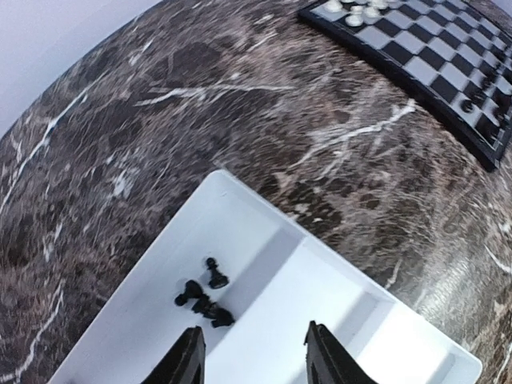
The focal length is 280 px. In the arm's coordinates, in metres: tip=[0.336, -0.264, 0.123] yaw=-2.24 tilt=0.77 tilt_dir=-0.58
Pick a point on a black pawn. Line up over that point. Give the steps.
Black pawn: pixel (219, 280)
Spot straight below the gripper: (267, 312)
Error right in the image: about -0.035 m
Error up in the image: about 0.025 m
Image right, in the arm's axes = (cos(yaw), sin(yaw)) = (cos(-2.24), sin(-2.24)) = (-0.620, -0.784)
Image up, in the arm's axes = (-sin(yaw), cos(yaw)) = (0.784, -0.620)
Move = error right * image right + error up * image up = -0.035 * (-0.620, -0.784) + 0.025 * (0.784, -0.620) = (0.041, 0.012) m
Target = tip + move = (0.336, -0.264) + (0.041, 0.012) = (0.377, -0.252) m
Length of the move = sqrt(0.041^2 + 0.012^2) = 0.043 m
Already lined up (within 0.02 m)? 0.043 >= 0.02, so no
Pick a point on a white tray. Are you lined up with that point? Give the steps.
White tray: pixel (290, 282)
Spot straight below the gripper: (267, 312)
Error right in the image: about 0.018 m
Error up in the image: about 0.023 m
Image right, in the arm's axes = (cos(yaw), sin(yaw)) = (cos(-2.24), sin(-2.24)) = (-0.620, -0.784)
Image up, in the arm's axes = (-sin(yaw), cos(yaw)) = (0.784, -0.620)
Move = error right * image right + error up * image up = 0.018 * (-0.620, -0.784) + 0.023 * (0.784, -0.620) = (0.007, -0.028) m
Target = tip + move = (0.336, -0.264) + (0.007, -0.028) = (0.343, -0.292) m
Length of the move = sqrt(0.007^2 + (-0.028)^2) = 0.029 m
Lined up (within 0.02 m)? 0.029 >= 0.02, so no
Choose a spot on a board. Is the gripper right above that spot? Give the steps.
Board: pixel (438, 48)
Spot straight below the gripper: (267, 312)
Error right in the image: about 0.214 m
Error up in the image: about 0.258 m
Image right, in the arm's axes = (cos(yaw), sin(yaw)) = (cos(-2.24), sin(-2.24)) = (-0.620, -0.784)
Image up, in the arm's axes = (-sin(yaw), cos(yaw)) = (0.784, -0.620)
Move = error right * image right + error up * image up = 0.214 * (-0.620, -0.784) + 0.258 * (0.784, -0.620) = (0.070, -0.328) m
Target = tip + move = (0.336, -0.264) + (0.070, -0.328) = (0.406, -0.592) m
Length of the move = sqrt(0.070^2 + (-0.328)^2) = 0.335 m
Lined up (within 0.02 m)? 0.335 >= 0.02, so no
